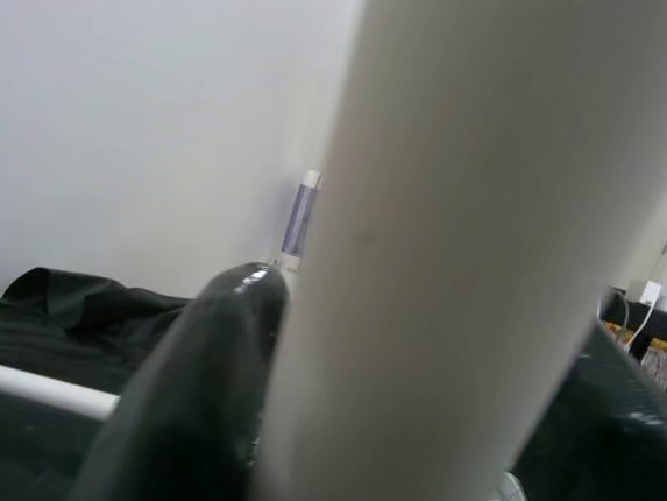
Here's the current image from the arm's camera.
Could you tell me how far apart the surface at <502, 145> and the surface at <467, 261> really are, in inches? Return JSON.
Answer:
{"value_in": 0.6}
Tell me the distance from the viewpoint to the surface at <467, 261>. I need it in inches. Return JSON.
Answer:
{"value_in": 2.6}
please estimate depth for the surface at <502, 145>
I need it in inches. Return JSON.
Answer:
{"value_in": 2.4}
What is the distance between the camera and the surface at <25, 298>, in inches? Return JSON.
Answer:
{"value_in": 25.3}
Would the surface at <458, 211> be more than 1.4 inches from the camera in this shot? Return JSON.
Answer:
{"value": true}
